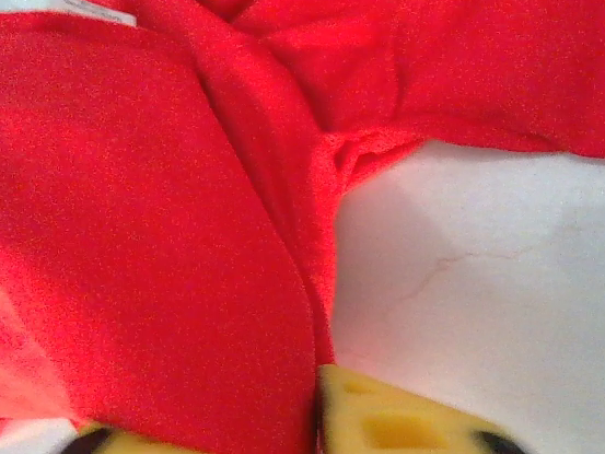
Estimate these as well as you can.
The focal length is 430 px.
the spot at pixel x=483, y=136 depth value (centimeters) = 12.6
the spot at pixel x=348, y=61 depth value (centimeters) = 13.9
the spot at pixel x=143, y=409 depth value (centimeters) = 6.3
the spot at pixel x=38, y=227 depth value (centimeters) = 7.2
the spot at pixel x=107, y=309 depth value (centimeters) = 7.0
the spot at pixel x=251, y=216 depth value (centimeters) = 9.8
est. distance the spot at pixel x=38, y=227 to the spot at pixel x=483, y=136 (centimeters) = 11.5
